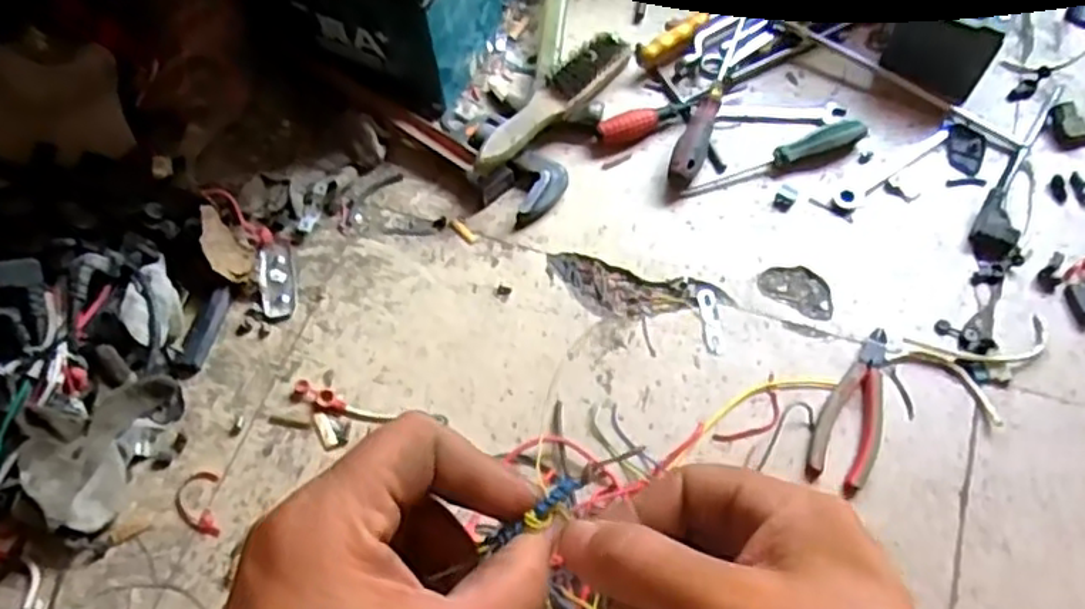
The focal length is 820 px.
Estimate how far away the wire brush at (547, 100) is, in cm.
83.5
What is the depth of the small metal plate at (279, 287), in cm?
79.6
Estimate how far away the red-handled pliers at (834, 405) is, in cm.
71.2
